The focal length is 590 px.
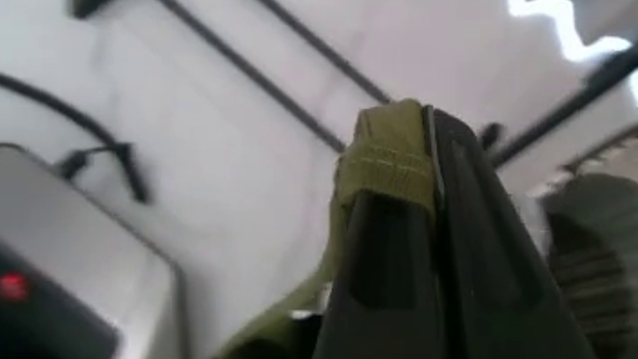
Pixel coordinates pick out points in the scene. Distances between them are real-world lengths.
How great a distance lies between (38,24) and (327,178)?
0.57 metres

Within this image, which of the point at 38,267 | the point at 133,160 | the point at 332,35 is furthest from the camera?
the point at 332,35

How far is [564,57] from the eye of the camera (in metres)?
1.31

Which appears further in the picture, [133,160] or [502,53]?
[502,53]

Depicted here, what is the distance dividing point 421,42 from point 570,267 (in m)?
0.54

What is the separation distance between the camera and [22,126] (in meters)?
0.98

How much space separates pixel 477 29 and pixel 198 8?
1.971 feet

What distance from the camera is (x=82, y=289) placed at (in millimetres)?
673

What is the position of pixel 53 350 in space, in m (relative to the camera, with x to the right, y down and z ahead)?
(-0.278, 0.179, 0.652)

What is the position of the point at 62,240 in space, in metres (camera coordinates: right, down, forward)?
(-0.286, 0.067, 0.686)

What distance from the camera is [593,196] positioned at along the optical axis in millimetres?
877

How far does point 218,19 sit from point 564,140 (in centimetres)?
76.4

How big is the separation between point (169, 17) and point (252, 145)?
0.30 meters

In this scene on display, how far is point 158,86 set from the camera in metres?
1.06

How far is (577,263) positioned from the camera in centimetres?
101.7

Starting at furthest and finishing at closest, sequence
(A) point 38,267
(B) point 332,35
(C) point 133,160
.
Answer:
(B) point 332,35 → (C) point 133,160 → (A) point 38,267

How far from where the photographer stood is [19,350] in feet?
2.12

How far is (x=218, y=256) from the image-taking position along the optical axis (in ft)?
3.22

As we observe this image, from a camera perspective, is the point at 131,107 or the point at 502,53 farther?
the point at 502,53

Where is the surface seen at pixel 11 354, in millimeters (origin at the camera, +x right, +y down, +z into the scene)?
(-317, 180, 645)

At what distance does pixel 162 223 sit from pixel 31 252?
31.1cm

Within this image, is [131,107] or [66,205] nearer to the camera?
[66,205]

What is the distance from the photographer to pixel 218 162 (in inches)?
40.78
